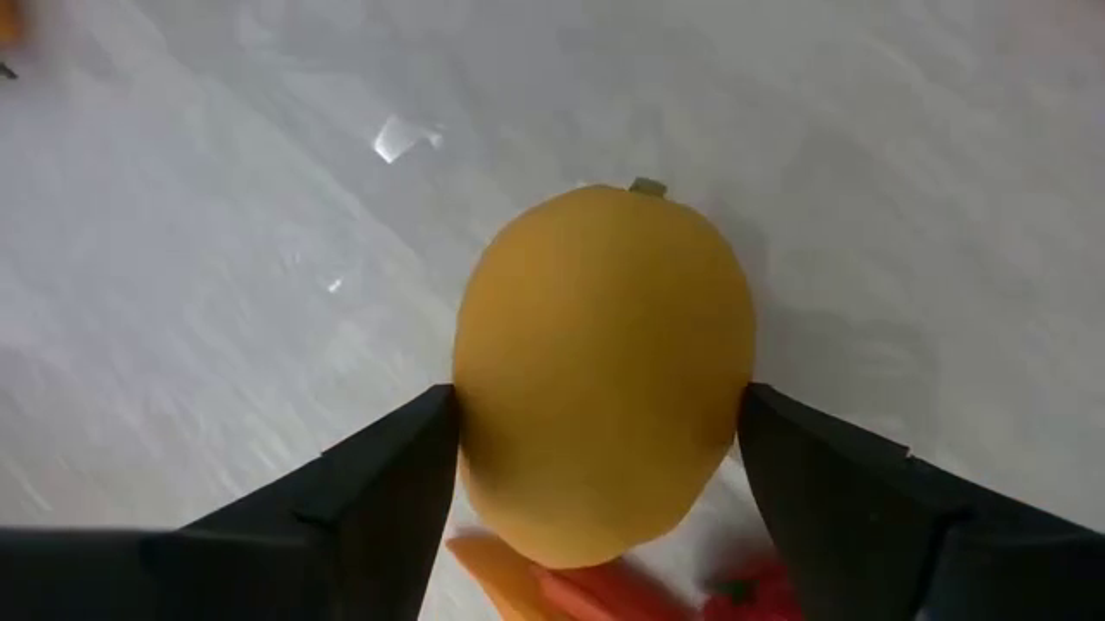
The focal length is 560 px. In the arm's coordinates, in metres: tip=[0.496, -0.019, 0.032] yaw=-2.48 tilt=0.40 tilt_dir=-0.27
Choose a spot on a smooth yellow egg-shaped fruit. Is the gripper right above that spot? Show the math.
Smooth yellow egg-shaped fruit: at (608, 321)
Where the gripper would land: (608, 413)
Error right in the image ≈ 0.003 m
Error up in the image ≈ 0.019 m
Image right, in the arm's axes = (cos(yaw), sin(yaw)) = (cos(-2.48), sin(-2.48)) = (-0.789, -0.614)
Image up, in the arm's axes = (-sin(yaw), cos(yaw)) = (0.614, -0.789)
Move = error right * image right + error up * image up = 0.003 * (-0.789, -0.614) + 0.019 * (0.614, -0.789) = (0.009, -0.017) m
Target = tip + move = (0.496, -0.019) + (0.009, -0.017) = (0.505, -0.036) m
Distance to move = sqrt(0.009^2 + (-0.017)^2) = 0.019 m
Lined up (within 0.02 m)? 0.019 < 0.02, so yes
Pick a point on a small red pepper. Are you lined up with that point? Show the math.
Small red pepper: at (753, 592)
Where the gripper would land: (608, 413)
Error right in the image ≈ 0.030 m
Error up in the image ≈ -0.045 m
Image right, in the arm's axes = (cos(yaw), sin(yaw)) = (cos(-2.48), sin(-2.48)) = (-0.789, -0.614)
Image up, in the arm's axes = (-sin(yaw), cos(yaw)) = (0.614, -0.789)
Move = error right * image right + error up * image up = 0.030 * (-0.789, -0.614) + (-0.045) * (0.614, -0.789) = (-0.051, 0.017) m
Target = tip + move = (0.496, -0.019) + (-0.051, 0.017) = (0.445, -0.002) m
Distance to move = sqrt((-0.051)^2 + 0.017^2) = 0.054 m
Lined up (within 0.02 m)? 0.054 >= 0.02, so no
